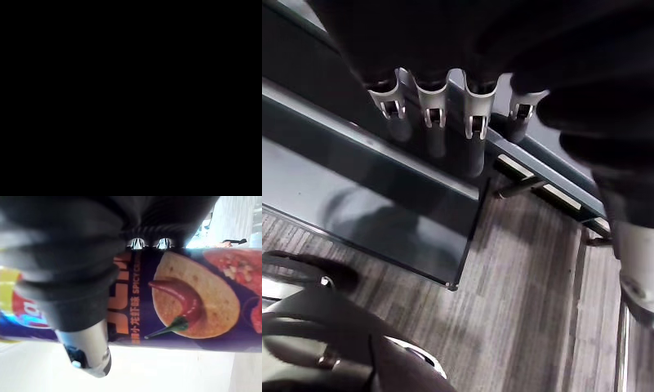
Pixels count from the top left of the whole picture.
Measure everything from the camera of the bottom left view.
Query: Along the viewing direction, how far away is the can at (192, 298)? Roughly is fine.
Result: Approx. 70 millimetres.
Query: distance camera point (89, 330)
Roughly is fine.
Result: Approx. 66 millimetres.
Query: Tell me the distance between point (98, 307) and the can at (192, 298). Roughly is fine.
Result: Approx. 52 millimetres.
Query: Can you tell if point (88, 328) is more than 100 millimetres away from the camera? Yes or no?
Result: No.
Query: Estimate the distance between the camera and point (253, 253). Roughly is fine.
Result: Approx. 71 millimetres.
